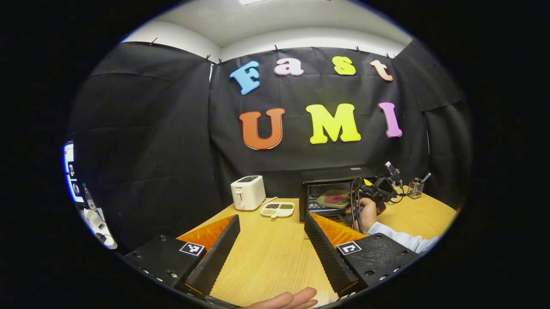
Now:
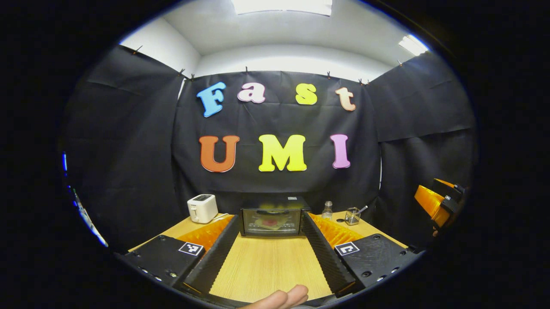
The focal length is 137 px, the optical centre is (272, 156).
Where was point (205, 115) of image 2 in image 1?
[242, 92]
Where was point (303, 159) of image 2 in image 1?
[356, 127]
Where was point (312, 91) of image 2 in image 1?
[348, 62]
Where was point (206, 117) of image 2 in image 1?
[244, 94]
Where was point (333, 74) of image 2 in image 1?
[361, 48]
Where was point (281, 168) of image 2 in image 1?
[334, 139]
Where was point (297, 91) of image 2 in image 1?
[334, 63]
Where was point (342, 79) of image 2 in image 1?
[371, 53]
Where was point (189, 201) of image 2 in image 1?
[233, 184]
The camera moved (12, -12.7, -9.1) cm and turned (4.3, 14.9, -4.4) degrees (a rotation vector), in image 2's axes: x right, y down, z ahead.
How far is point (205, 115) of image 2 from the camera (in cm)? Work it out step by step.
Match in image 1: (242, 92)
Lens distortion: too large to triangulate
Depth ≈ 97.2 cm
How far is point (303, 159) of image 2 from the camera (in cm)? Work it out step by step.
Match in image 1: (356, 127)
Lens distortion: too large to triangulate
Depth ≈ 96.6 cm
